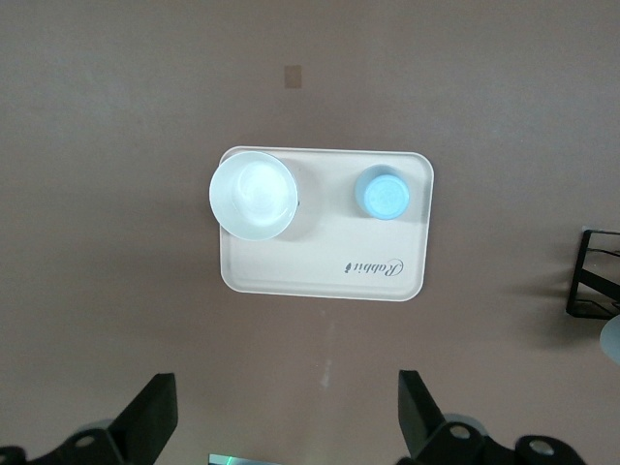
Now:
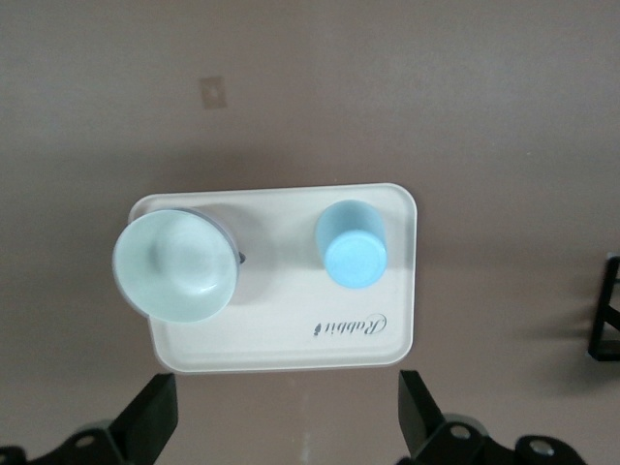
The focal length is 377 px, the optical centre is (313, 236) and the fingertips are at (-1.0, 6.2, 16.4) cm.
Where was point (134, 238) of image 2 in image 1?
[224, 173]
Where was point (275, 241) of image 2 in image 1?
[324, 192]
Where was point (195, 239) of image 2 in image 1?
[266, 182]
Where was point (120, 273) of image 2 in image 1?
[211, 197]
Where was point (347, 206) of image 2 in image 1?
[381, 166]
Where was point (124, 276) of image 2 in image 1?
[213, 200]
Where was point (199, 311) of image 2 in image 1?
[261, 234]
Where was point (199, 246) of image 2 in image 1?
[268, 188]
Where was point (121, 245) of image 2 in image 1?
[216, 175]
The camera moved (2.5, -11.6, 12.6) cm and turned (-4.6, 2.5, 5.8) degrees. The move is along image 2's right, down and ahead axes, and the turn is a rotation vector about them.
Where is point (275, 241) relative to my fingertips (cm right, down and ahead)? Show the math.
Same point in image 1: (324, 192)
Lens distortion: small
Corrected for the turn = (324, 192) rotated by (4.6, -2.5, -5.8) degrees = (301, 161)
Parallax in y = 161 - 241 = -80 px
Pixels from centre = 161 - 236 = -75 px
Depth = (focal length * move down - pixels from centre * move ahead) / parallax = (377 * (-11.6) - (-75) * 12.6) / (-80) = (-4373.2 - (-945)) / (-80) = -3428.2 / (-80) = 42.9 cm
Right of the camera = (x - centre x) * depth / focal length = (275 - 313) * 42.9 / 377 = -4.3 cm
Down from the camera = (y - centre y) * depth / focal length = (241 - 236) * 42.9 / 377 = 0.6 cm
Offset = (right, down, depth) - fingertips = (-4.3, 0.6, 42.9) - (-1.0, 6.2, 16.4) = (-3.3, -5.6, 26.5) cm
Would the fingertips close on that exact spot? no
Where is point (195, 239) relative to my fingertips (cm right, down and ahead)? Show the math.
Same point in image 1: (266, 182)
Lens distortion: small
Corrected for the turn = (266, 182) rotated by (4.6, -2.5, -5.8) degrees = (242, 156)
Parallax in y = 156 - 239 = -83 px
Pixels from centre = 156 - 236 = -80 px
Depth = (focal length * move down - pixels from centre * move ahead) / parallax = (377 * (-11.6) - (-80) * 12.6) / (-83) = (-4373.2 - (-1008)) / (-83) = -3365.2 / (-83) = 40.5 cm
Right of the camera = (x - centre x) * depth / focal length = (195 - 313) * 40.5 / 377 = -12.7 cm
Down from the camera = (y - centre y) * depth / focal length = (239 - 236) * 40.5 / 377 = 0.3 cm
Offset = (right, down, depth) - fingertips = (-12.7, 0.3, 40.5) - (-1.0, 6.2, 16.4) = (-11.7, -5.9, 24.1) cm
Would the fingertips close on that exact spot? no
